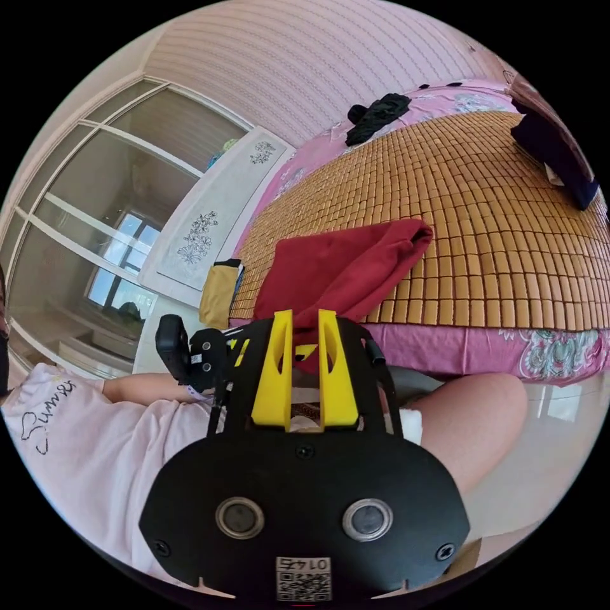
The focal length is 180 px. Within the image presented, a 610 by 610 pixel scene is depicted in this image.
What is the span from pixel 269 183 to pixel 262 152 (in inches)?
14.66

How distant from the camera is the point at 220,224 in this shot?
1.139 meters

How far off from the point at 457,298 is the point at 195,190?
1591 mm

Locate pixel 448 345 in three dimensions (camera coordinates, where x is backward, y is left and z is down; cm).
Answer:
(-20.1, -20.2, 4.8)

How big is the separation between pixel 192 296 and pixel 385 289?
122.4 centimetres

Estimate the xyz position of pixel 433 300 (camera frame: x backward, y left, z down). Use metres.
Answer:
(-0.226, -0.191, -0.016)

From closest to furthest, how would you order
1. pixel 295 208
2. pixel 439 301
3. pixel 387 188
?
pixel 439 301 < pixel 387 188 < pixel 295 208

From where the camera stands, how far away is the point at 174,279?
3.285 ft

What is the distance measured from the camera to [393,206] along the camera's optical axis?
346 millimetres

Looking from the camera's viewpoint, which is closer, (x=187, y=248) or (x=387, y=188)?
(x=387, y=188)

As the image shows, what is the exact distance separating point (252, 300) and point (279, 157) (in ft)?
5.271

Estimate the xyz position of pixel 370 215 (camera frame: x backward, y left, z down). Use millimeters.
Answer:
(-389, -162, -239)

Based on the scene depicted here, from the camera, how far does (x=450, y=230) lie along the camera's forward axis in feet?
0.763

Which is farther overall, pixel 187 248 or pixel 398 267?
pixel 187 248

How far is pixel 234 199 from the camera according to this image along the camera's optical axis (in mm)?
1173

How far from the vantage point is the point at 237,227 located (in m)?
1.217

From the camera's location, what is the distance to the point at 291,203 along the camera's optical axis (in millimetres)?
809

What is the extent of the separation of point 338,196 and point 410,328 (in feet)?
1.657

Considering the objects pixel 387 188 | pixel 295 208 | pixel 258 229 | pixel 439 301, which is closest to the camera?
pixel 439 301

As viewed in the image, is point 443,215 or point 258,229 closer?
point 443,215

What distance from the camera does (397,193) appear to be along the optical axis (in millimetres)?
353

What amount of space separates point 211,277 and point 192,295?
40.3cm

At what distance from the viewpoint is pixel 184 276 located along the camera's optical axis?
3.408 feet
